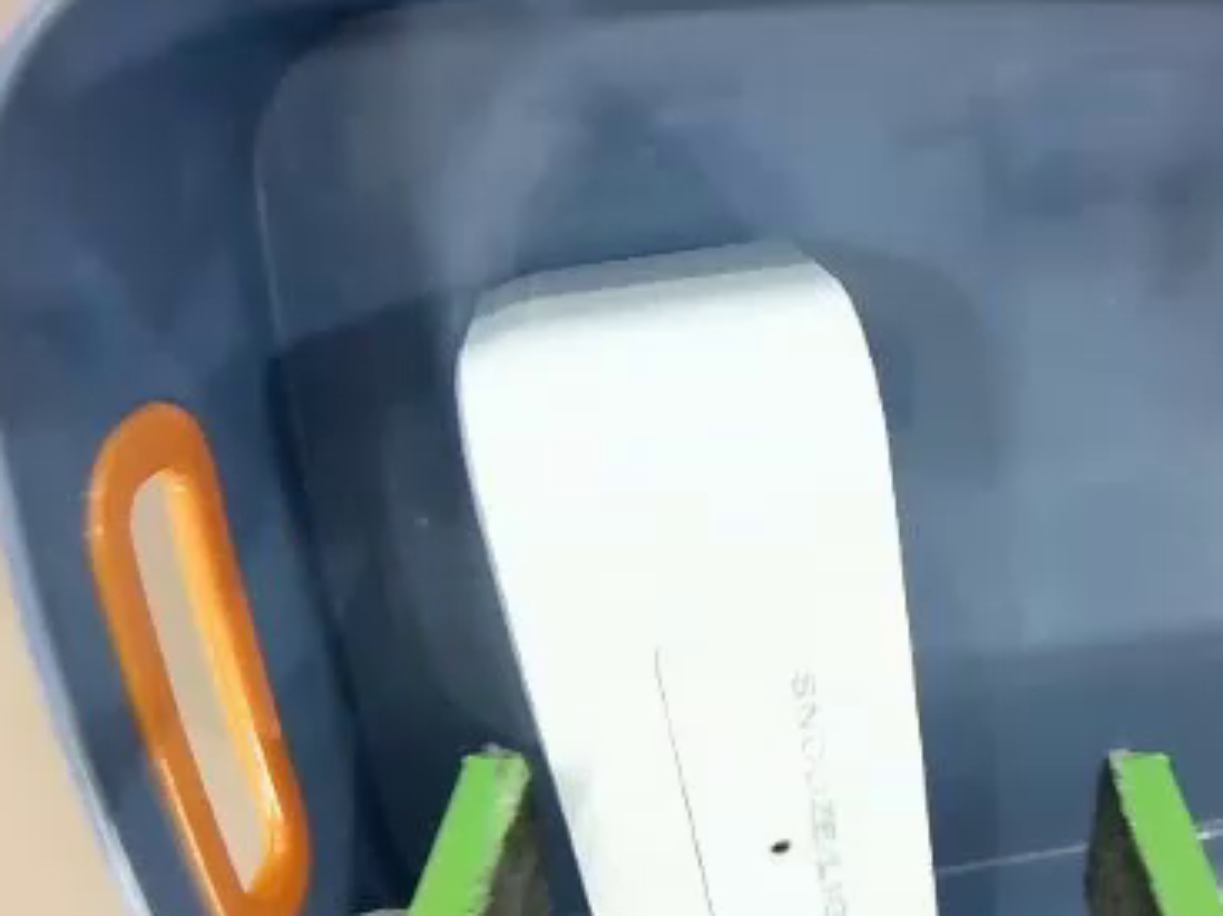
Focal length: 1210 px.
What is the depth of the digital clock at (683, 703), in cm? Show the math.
Actual span ≈ 4.5 cm
Endpoints: (540, 735), (909, 653)
Apparent span = √((909 - 540)² + (735 - 653)²) = 378 px
Depth = focal length · actual span / apparent span = 1210 · 4.5 / 378 = 14.4 cm
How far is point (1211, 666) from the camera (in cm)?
24.3
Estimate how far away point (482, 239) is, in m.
0.198
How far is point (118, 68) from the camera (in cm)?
12.1
